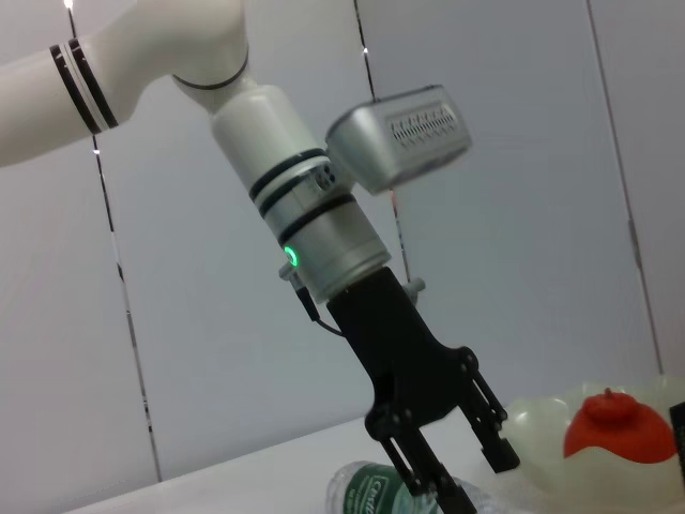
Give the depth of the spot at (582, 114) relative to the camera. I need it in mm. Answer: The spot at (582, 114) sits about 671 millimetres away.
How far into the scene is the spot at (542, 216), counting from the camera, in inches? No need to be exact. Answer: The depth is 29 inches.
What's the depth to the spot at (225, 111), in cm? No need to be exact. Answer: Depth: 43 centimetres.
